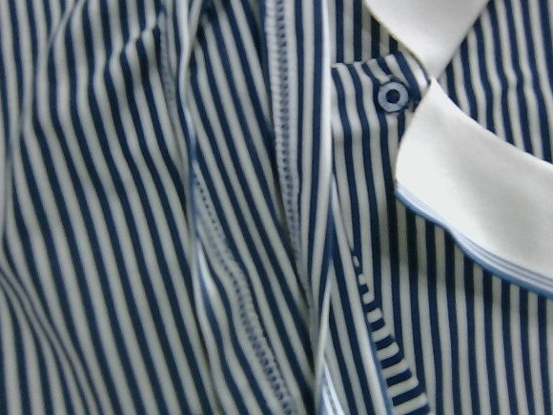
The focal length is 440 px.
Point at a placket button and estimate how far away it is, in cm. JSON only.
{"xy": [392, 95], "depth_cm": 14.6}
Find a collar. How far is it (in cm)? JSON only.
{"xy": [492, 186], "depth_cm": 14.4}
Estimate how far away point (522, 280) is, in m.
0.142
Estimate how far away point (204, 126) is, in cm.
14.5
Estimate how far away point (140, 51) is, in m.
0.144
